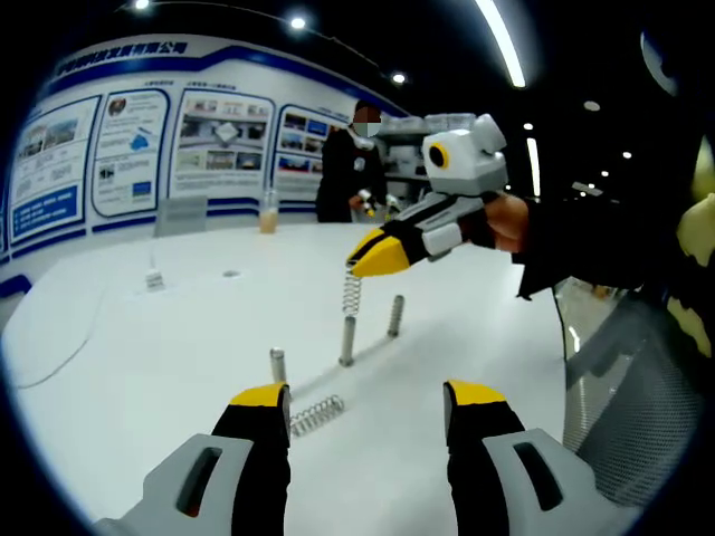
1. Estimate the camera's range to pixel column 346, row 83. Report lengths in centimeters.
223.6
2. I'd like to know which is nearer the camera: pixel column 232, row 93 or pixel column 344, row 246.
pixel column 344, row 246
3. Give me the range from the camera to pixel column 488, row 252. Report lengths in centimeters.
111.2
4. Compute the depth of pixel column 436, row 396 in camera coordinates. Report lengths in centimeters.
20.9
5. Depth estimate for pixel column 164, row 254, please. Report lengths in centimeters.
51.1
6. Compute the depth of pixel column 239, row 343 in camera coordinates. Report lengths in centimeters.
25.1
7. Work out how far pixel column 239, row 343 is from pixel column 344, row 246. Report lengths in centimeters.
58.7
